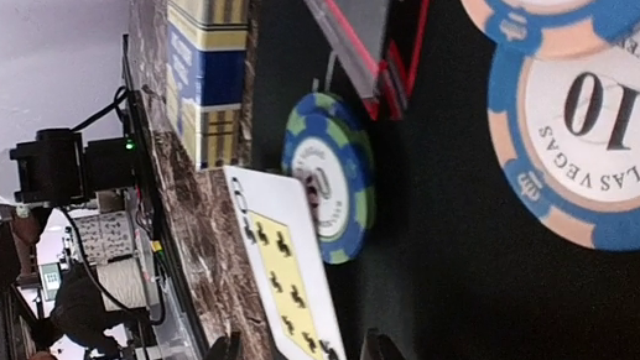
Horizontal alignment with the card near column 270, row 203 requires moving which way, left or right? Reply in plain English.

Left.

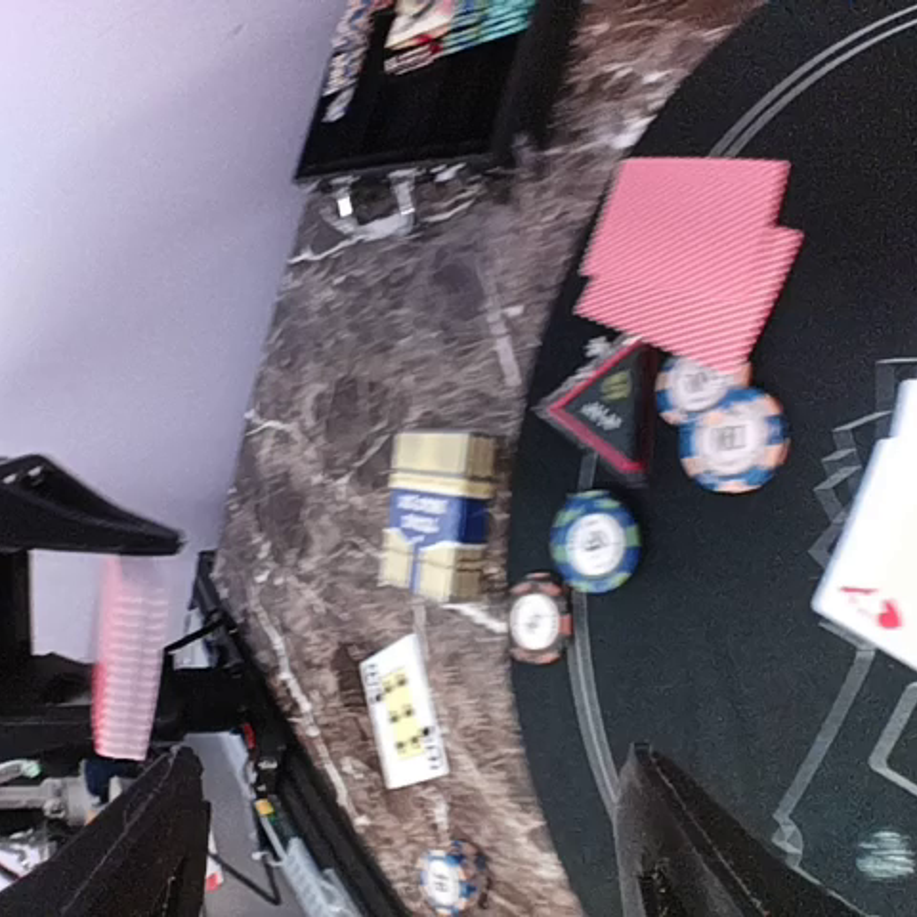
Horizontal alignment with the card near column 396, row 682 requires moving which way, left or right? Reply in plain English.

Left.

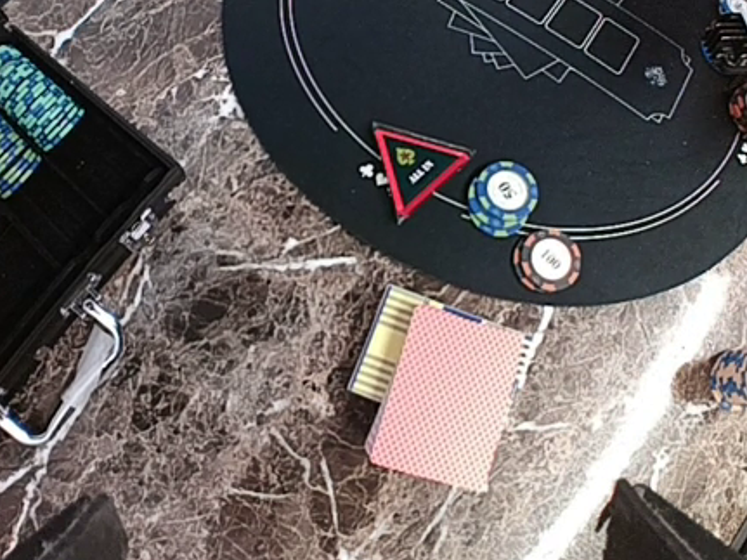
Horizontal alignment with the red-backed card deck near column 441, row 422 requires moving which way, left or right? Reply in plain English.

Right.

